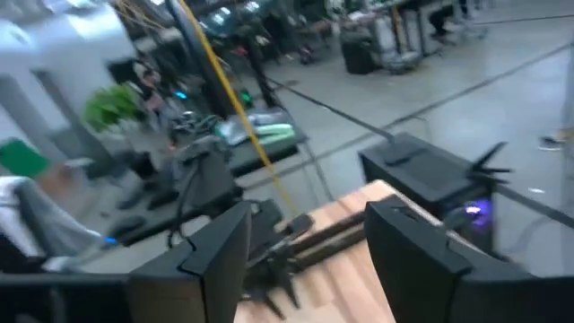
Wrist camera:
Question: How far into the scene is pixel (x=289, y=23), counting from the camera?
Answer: 494.2 centimeters

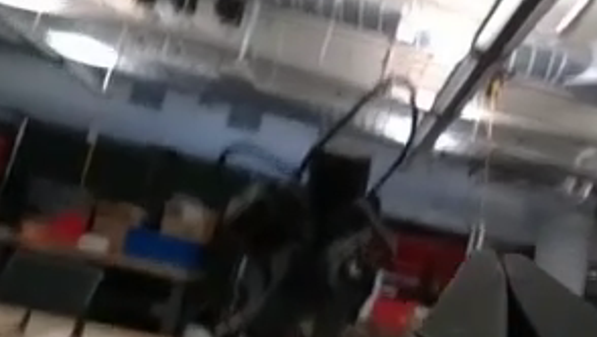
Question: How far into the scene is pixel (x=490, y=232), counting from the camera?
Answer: 468.6 centimeters

